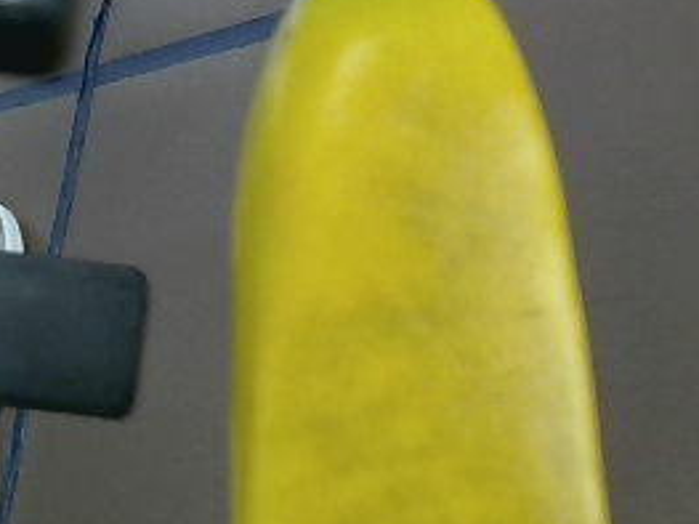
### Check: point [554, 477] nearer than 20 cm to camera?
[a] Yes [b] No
a

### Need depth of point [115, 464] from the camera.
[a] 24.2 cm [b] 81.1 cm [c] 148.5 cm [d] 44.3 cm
d

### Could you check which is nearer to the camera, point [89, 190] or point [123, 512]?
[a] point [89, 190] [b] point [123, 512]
b

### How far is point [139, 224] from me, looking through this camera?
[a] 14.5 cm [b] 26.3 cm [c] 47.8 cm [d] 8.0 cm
c

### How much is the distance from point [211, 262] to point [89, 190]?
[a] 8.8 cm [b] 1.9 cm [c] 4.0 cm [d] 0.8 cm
a

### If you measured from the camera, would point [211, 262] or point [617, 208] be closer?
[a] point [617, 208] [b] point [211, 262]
a

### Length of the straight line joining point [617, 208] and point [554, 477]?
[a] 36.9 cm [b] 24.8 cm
b

